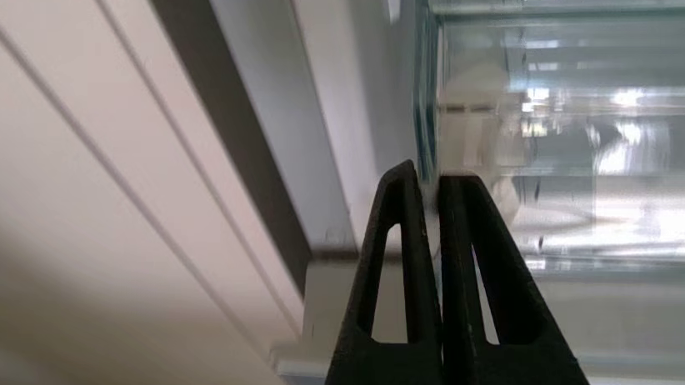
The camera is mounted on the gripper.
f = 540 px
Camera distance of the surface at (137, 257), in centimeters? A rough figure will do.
Around 42 centimeters.
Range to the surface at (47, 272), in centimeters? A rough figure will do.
Around 47 centimeters.
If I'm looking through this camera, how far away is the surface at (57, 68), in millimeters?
Around 254 millimeters.
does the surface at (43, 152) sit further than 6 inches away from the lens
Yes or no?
Yes.
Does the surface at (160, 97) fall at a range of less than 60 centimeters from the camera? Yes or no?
Yes.
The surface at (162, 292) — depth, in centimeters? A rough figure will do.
Around 47 centimeters.
